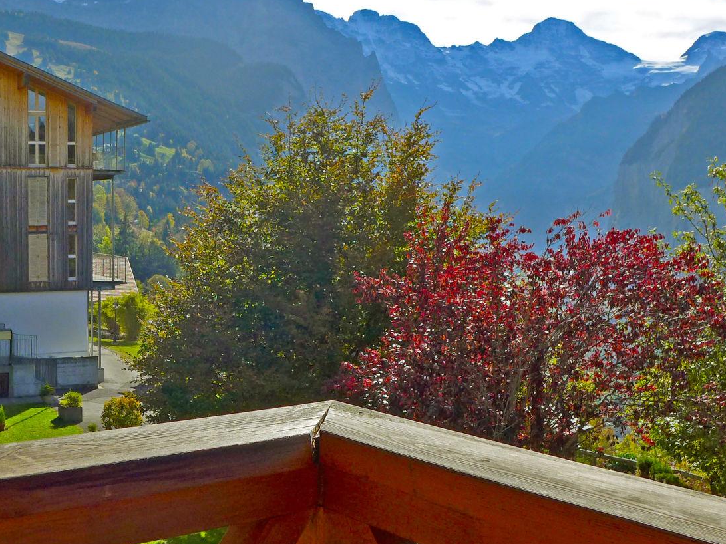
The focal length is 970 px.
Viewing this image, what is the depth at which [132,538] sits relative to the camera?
3.81 ft

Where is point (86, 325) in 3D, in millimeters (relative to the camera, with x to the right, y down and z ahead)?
(-9260, 1813, 32057)

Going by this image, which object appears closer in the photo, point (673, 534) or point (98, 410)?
point (673, 534)

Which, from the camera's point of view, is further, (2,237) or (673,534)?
(2,237)

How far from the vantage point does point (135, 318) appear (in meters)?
49.3

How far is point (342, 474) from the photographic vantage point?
4.38ft

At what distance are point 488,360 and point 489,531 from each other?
376 inches

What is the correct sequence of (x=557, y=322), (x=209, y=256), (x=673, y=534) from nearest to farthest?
(x=673, y=534)
(x=557, y=322)
(x=209, y=256)

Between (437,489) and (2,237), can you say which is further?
(2,237)

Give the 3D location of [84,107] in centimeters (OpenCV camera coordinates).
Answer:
(-929, -549, 3145)

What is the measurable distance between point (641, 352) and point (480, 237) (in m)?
3.04

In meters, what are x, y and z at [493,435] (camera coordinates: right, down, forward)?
(1.34, 1.69, 10.56)

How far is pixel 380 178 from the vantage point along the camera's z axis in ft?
52.2

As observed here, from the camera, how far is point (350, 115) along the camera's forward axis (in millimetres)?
17527

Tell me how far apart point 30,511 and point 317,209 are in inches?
559

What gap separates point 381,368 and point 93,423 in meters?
13.8

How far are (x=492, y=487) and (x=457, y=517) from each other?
0.22ft

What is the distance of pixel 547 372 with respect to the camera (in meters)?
10.7

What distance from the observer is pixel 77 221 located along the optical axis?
3181 centimetres

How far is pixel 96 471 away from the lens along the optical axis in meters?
1.14

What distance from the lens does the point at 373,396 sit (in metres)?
11.7

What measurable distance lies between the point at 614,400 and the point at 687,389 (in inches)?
96.4

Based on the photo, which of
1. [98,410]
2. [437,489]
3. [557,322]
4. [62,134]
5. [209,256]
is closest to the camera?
[437,489]
